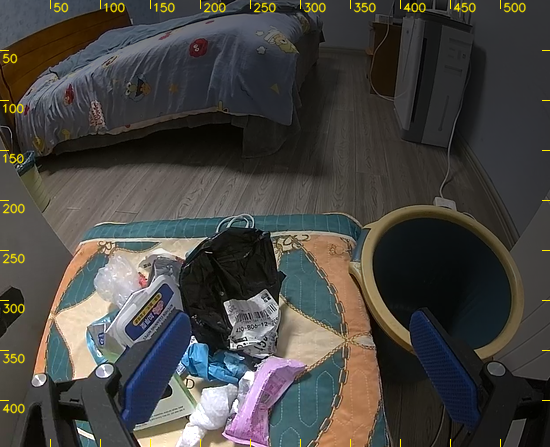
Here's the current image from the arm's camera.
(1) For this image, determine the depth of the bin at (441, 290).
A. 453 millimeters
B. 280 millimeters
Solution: A
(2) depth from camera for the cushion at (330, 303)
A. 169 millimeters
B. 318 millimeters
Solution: B
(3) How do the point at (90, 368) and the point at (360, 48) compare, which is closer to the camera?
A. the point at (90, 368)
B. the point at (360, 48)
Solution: A
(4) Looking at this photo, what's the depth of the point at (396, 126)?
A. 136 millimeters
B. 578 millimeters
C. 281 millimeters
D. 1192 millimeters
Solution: D
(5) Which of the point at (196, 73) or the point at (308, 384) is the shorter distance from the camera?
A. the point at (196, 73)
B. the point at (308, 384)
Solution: B
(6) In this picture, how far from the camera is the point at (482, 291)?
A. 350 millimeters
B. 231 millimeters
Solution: A
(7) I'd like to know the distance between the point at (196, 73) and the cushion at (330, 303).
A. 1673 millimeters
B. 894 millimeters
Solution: B
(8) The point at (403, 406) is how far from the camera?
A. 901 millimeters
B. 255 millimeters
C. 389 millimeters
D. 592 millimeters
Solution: C
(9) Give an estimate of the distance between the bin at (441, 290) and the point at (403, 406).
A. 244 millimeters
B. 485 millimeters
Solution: A
